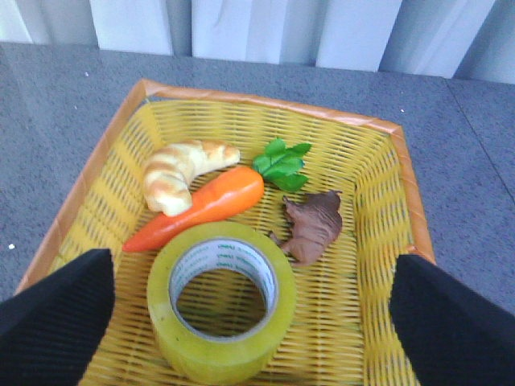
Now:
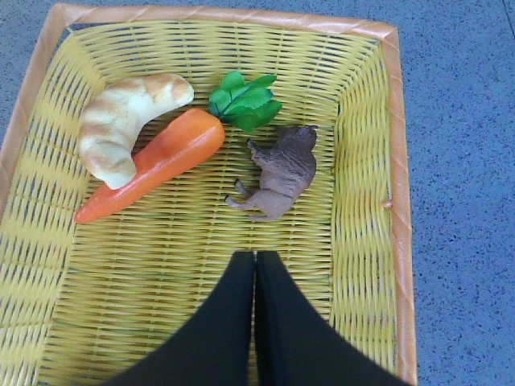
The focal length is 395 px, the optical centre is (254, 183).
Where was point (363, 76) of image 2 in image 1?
[376, 161]
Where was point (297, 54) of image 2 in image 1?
[322, 139]
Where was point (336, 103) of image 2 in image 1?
[353, 183]
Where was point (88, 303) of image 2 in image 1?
[123, 329]
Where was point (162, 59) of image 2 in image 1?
[215, 132]
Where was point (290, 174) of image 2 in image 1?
[321, 224]
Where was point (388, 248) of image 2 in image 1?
hidden
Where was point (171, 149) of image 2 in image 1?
[221, 193]
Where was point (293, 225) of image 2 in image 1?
[322, 276]
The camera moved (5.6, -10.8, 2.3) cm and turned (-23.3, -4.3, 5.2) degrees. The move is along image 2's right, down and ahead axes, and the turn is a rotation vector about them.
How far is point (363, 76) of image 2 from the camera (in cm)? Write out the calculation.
Match in image 1: (376, 161)
Lens distortion: small
With the camera's turn undone = (376, 161) rotated by (23.3, 4.3, -5.2) degrees = (416, -32)
Shift in y = -32 − 76 = -108 px
Pixels from centre = -32 − 183 = -215 px
Depth = (focal length × move down − pixels from centre × move ahead) ÷ shift = (395 × (-10.8) − (-215) × 2.3) ÷ (-108) = (-4266 − (-494.5)) ÷ (-108) = -3771.5 ÷ (-108) = 34.9 cm
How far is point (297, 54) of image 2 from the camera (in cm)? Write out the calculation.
Match in image 1: (322, 139)
Lens distortion: small
With the camera's turn undone = (322, 139) rotated by (23.3, 4.3, -5.2) degrees = (353, -53)
Shift in y = -53 − 54 = -107 px
Pixels from centre = -53 − 183 = -236 px
Depth = (focal length × move down − pixels from centre × move ahead) ÷ shift = (395 × (-10.8) − (-236) × 2.3) ÷ (-107) = (-4266 − (-542.8)) ÷ (-107) = -3723.2 ÷ (-107) = 34.8 cm
